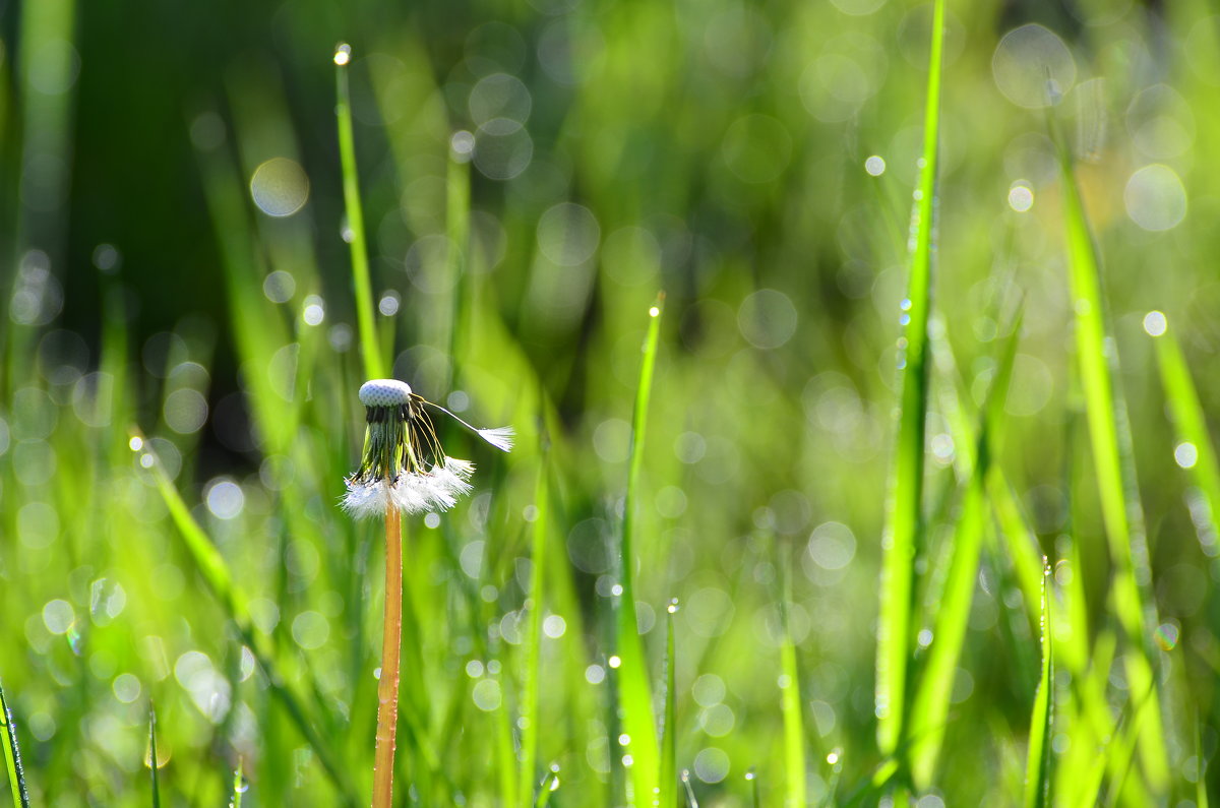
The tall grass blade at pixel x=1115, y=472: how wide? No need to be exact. 6 mm.
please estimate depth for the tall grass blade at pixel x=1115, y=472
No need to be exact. 320 mm.
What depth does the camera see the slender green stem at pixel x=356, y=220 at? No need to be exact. 313 mm.
